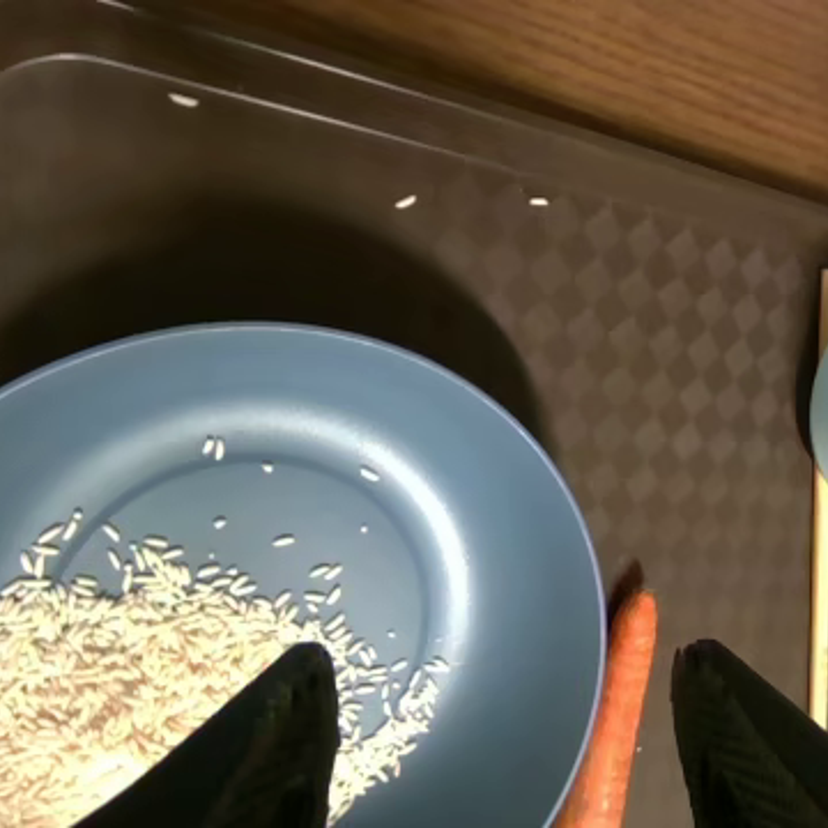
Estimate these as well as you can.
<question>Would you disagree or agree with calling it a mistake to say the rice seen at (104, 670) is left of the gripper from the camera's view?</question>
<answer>disagree</answer>
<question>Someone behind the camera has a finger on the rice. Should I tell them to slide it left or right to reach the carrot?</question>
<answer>right</answer>
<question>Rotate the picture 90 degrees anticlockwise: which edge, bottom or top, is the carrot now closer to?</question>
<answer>top</answer>
